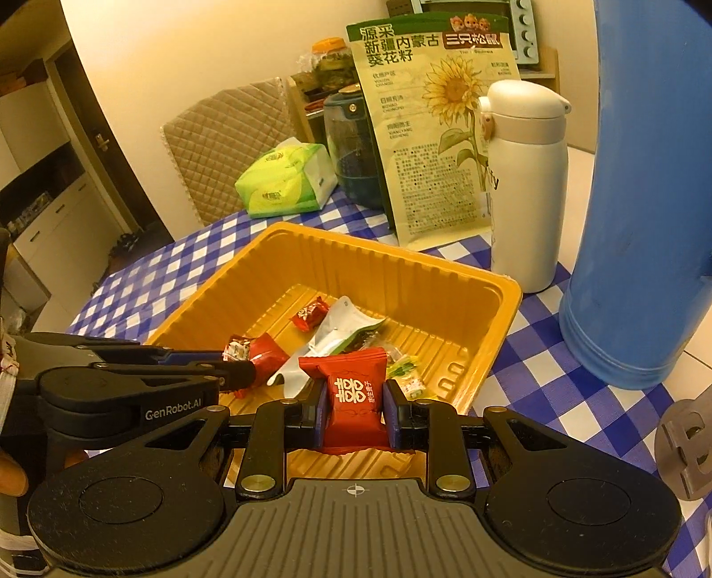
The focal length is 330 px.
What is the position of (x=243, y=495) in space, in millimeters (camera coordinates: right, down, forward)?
(-21, 36, 54)

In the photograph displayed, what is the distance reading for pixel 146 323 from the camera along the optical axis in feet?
1.352

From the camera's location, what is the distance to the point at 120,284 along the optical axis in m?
0.529

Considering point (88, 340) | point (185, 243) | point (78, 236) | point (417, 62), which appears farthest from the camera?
point (78, 236)

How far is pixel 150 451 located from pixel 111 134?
3.369 m

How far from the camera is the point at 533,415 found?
0.213 m

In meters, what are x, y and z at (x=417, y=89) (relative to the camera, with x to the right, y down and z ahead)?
(0.065, -0.225, 0.287)

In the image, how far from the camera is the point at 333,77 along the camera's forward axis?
922 mm

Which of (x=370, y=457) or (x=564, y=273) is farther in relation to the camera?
(x=564, y=273)

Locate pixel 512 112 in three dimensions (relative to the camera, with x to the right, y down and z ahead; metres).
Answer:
(0.108, -0.133, 0.180)

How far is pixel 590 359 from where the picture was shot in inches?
8.47

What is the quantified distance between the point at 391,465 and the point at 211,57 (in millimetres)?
1324

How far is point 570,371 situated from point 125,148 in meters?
1.543

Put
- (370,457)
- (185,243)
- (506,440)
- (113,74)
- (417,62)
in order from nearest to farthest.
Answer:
(506,440) < (370,457) < (417,62) < (185,243) < (113,74)

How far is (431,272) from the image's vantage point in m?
0.252

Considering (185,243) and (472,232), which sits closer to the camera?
(472,232)

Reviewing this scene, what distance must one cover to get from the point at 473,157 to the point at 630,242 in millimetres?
220

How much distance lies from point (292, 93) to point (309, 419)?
94.1 centimetres

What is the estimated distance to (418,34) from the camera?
25.5 centimetres

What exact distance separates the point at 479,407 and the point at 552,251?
0.150 meters

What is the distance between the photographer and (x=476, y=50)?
0.881ft

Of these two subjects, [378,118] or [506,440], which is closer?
[506,440]

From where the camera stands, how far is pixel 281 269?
36.5 centimetres
